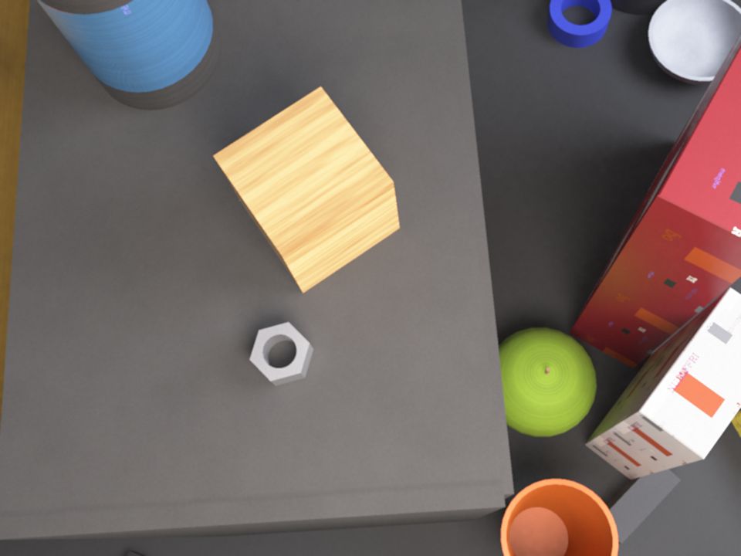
Question: I'm trying to figure out if the nut at pixel (272,339) or the bowl at pixel (694,37) is closer to the camera. Which? Answer in a sentence.
Answer: In the comparison between the nut at pixel (272,339) and the bowl at pixel (694,37), the closer to the camera is the nut.

Question: What is the depth value of the block at pixel (640,500) (cm)? Answer in a sentence.
Answer: The z-distance from the camera to the block at pixel (640,500) is 56.9 centimeters.

Question: Where along the depth axis is the surface at (605,15), counting from the camera (cm)? Answer in a sentence.
Answer: The distance between the lens and the surface at (605,15) is 69.0 centimeters.

Question: Where along the depth axis is the surface at (76,350), counting from the camera (cm)? Answer in a sentence.
Answer: The distance between the lens and the surface at (76,350) is 31.9 centimeters.

Question: From where this photo was taken, how far away is the surface at (377,41) (cm)? Answer in a sentence.
Answer: Seen from the camera, the surface at (377,41) lies at a depth of 34.7 centimeters.

Question: what depth is the surface at (562,486) at
Report lengths in cm. Answer in a sentence.
Answer: The distance between the lens and the surface at (562,486) is 50.4 centimeters.

Question: Please tell me the depth of the surface at (687,398) as seen from the camera. Report lengths in cm. Answer in a sentence.
Answer: The camera sees the surface at (687,398) at a depth of 44.3 centimeters.

Question: How far from the camera would you say the surface at (434,326) is (cm)? Answer in a sentence.
Answer: Judging by eye, the surface at (434,326) is 31.0 centimeters from the camera.

